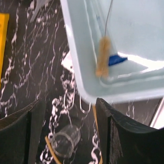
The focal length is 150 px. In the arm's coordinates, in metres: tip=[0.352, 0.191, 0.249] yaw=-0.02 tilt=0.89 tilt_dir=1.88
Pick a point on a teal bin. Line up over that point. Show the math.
Teal bin: at (144, 89)
Spot straight below the gripper: (96, 90)
Offset right in the picture ≈ 0.076 m
Offset up in the picture ≈ 0.006 m
Picture right, in the arm's axes = (cos(yaw), sin(yaw)) = (cos(-0.02), sin(-0.02)) = (1.000, -0.020)
Picture up, in the arm's axes = (-sin(yaw), cos(yaw)) = (0.020, 1.000)
Move = offset right * picture right + offset up * picture up = 0.076 * (1.000, -0.020) + 0.006 * (0.020, 1.000) = (0.076, 0.004) m
Goal = tip + move = (0.352, 0.191) + (0.076, 0.004) = (0.428, 0.195) m
Distance to move = sqrt(0.076^2 + 0.004^2) = 0.076 m
Lined up before the move (within 0.02 m)? 0.076 >= 0.02, so no
